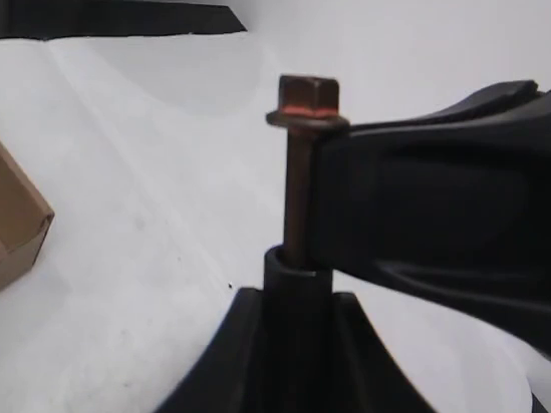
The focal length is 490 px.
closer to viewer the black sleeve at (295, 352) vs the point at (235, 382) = point at (235, 382)
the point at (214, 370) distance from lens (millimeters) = 87
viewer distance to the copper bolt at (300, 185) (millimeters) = 104
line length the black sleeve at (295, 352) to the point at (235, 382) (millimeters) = 26
